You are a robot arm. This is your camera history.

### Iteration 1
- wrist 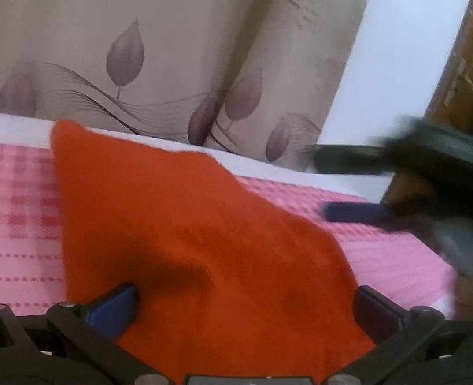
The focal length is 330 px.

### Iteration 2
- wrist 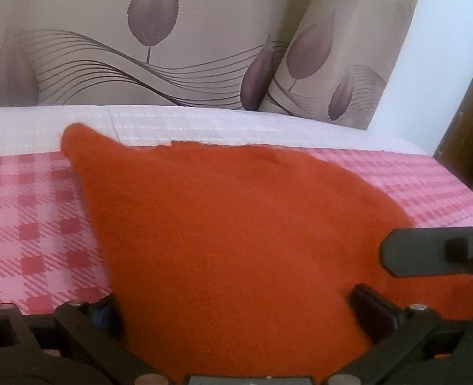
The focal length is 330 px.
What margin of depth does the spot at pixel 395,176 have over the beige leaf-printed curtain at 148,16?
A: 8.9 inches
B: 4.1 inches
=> B: 4.1 inches
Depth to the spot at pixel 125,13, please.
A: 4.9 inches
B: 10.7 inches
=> B: 10.7 inches
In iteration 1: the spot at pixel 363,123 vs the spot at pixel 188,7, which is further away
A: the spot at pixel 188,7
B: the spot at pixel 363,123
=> B: the spot at pixel 363,123
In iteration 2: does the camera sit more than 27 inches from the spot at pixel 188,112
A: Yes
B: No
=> B: No
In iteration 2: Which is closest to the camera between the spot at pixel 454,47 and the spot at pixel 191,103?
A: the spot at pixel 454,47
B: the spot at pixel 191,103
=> B: the spot at pixel 191,103
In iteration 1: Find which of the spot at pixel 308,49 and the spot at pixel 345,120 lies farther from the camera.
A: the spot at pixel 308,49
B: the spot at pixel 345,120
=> B: the spot at pixel 345,120
